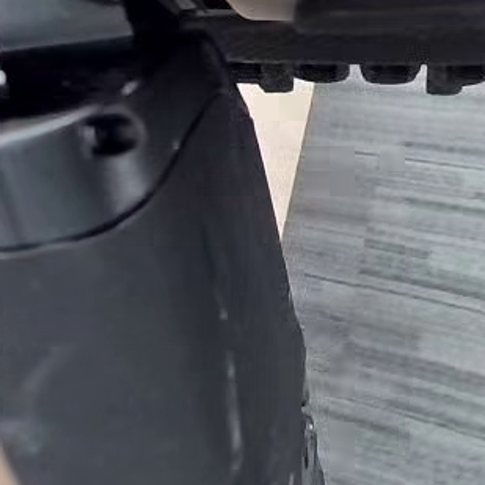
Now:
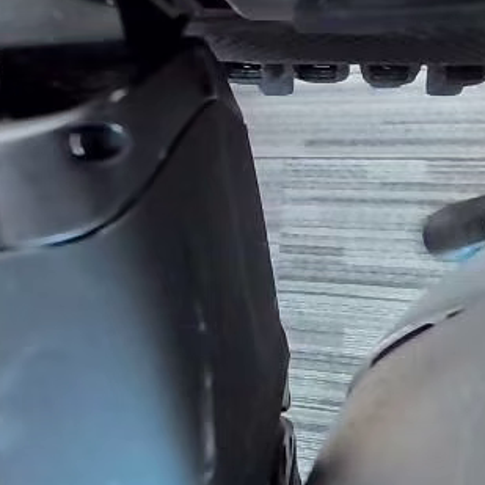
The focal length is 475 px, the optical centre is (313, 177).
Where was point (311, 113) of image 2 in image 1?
[411, 116]
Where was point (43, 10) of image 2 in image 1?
moved
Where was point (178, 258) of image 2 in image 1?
on the gripper
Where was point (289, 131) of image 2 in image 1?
[387, 130]
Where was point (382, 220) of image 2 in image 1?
[473, 229]
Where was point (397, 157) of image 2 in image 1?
out of view
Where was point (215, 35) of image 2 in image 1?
on the gripper
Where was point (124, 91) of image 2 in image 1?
on the gripper
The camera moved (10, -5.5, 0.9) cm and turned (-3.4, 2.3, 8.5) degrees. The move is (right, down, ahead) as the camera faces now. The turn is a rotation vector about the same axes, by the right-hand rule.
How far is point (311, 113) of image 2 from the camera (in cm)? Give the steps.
Same point in image 1: (411, 116)
Lens distortion: small
With the camera's turn undone = (411, 116) rotated by (3.4, -2.3, -8.5) degrees = (380, 75)
Disparity in x = 380 - 311 = 69 px
Pixels from centre = 380 - 313 = 67 px
Depth = (focal length × move right - pixels from centre × move ahead) / disparity = (475 × 10 - 67 × 0.9) / 69 = (4750 - 60.3) / 69 = 4689.7 / 69 = 68.0 cm
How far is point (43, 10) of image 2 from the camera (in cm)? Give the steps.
Same point in image 1: it moved, so can't triangulate
Depth by eye ≈ 5.1 cm
